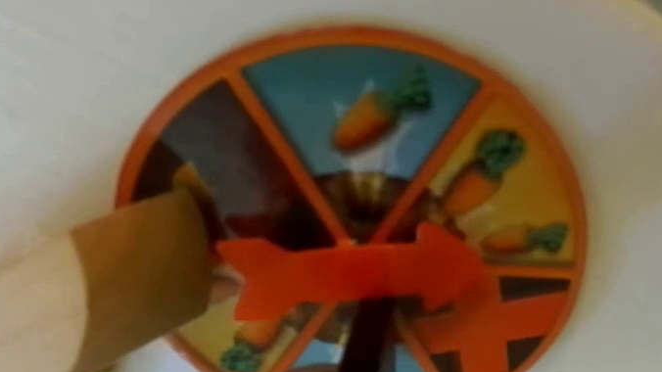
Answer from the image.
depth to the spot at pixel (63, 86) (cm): 14
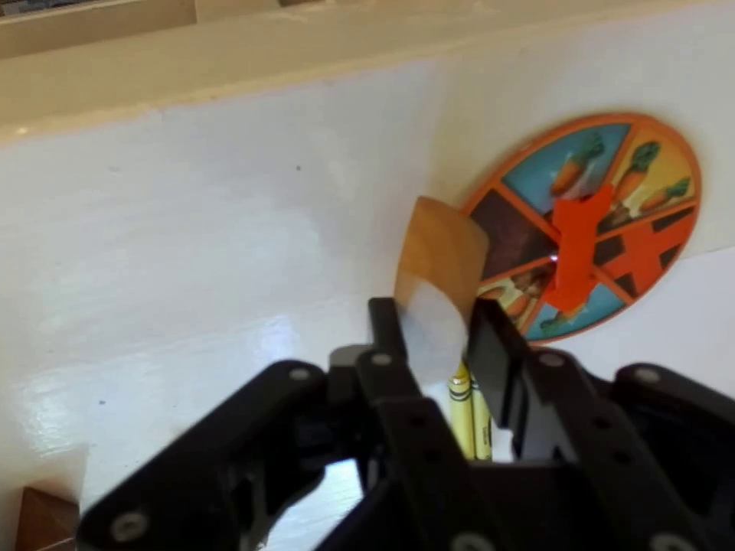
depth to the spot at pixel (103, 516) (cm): 8
